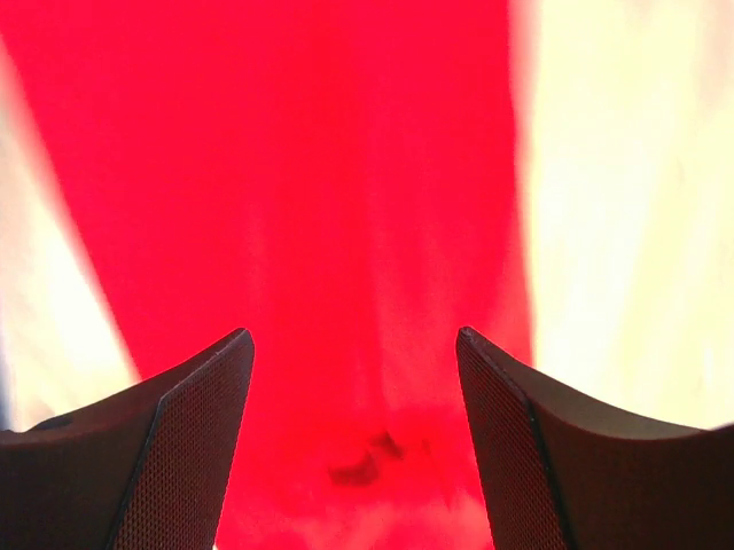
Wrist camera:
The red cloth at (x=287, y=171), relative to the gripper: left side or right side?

left

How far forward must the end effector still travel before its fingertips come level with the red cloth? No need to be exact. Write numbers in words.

eleven centimetres

